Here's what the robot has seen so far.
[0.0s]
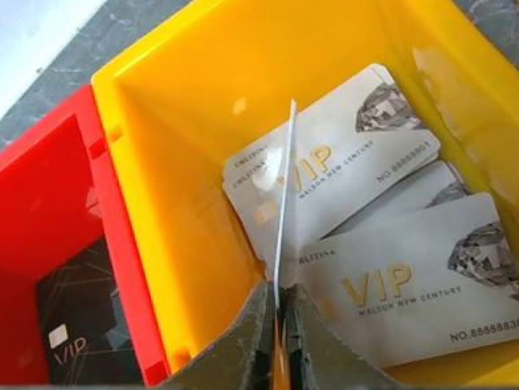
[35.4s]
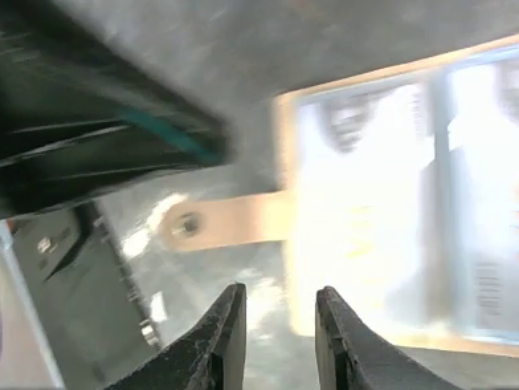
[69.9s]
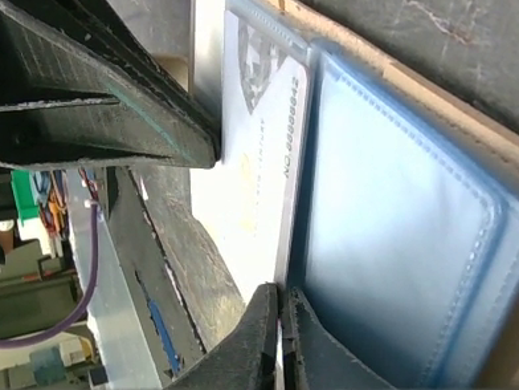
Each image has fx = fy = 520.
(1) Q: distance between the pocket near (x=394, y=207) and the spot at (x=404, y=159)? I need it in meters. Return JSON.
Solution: {"value_m": 0.010}
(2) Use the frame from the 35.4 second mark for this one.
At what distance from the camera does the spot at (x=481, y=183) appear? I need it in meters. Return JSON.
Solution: {"value_m": 0.174}
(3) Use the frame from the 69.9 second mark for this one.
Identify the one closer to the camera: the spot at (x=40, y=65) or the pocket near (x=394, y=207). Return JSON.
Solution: {"value": "pocket near (x=394, y=207)"}
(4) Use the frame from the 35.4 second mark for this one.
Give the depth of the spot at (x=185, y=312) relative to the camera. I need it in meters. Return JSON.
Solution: {"value_m": 0.281}
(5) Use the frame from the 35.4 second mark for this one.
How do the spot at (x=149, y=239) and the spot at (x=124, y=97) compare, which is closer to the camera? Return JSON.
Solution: {"value": "spot at (x=124, y=97)"}
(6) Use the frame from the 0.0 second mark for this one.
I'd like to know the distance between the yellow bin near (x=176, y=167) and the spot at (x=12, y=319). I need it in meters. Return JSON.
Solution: {"value_m": 0.125}
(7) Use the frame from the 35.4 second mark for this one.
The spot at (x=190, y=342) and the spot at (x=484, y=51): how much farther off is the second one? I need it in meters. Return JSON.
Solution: {"value_m": 0.073}
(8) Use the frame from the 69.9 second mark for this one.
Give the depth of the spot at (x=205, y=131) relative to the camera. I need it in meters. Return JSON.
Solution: {"value_m": 0.170}
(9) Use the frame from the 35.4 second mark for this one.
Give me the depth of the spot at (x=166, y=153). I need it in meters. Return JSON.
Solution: {"value_m": 0.186}
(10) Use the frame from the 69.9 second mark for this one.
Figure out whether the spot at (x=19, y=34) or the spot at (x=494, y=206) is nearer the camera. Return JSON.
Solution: {"value": "spot at (x=494, y=206)"}
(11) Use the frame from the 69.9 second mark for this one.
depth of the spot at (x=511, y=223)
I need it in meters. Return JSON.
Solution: {"value_m": 0.071}
